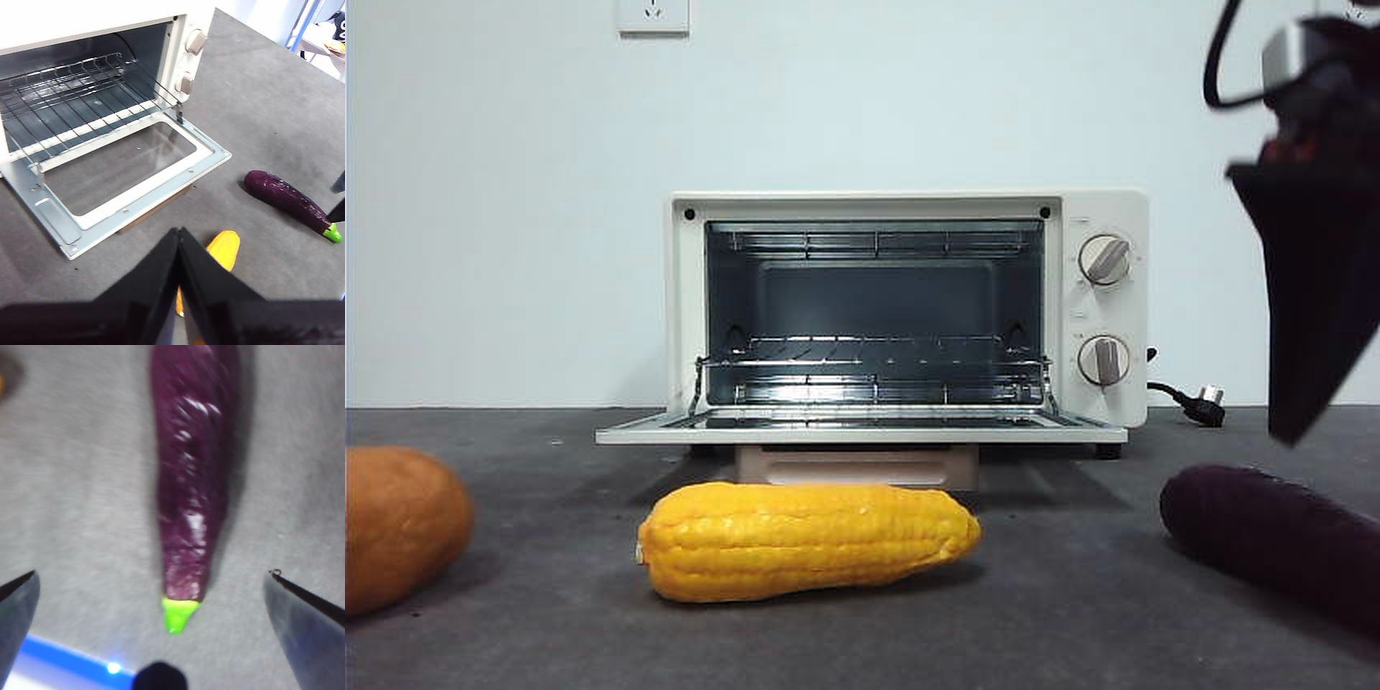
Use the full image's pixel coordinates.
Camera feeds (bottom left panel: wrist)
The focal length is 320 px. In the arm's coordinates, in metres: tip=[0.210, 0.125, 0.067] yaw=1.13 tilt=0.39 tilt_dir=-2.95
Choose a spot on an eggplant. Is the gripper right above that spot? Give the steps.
Eggplant: at (192, 481)
Where the gripper would land: (169, 564)
Offset right in the picture ≈ 0.013 m
Offset up in the picture ≈ 0.041 m
Picture right, in the arm's axes = (cos(yaw), sin(yaw)) = (cos(1.13), sin(1.13)) = (0.427, 0.904)
Picture up, in the arm's axes = (-sin(yaw), cos(yaw)) = (-0.904, 0.427)
Move = offset right · picture right + offset up · picture up = 0.013 · (0.427, 0.904) + 0.041 · (-0.904, 0.427) = (-0.032, 0.029) m
New position = tip + move = (0.210, 0.125) + (-0.032, 0.029) = (0.178, 0.154) m
Length of the move = √((-0.032)² + 0.029²) = 0.043 m
Lined up (within 0.02 m)? 0.043 ≥ 0.02, so no
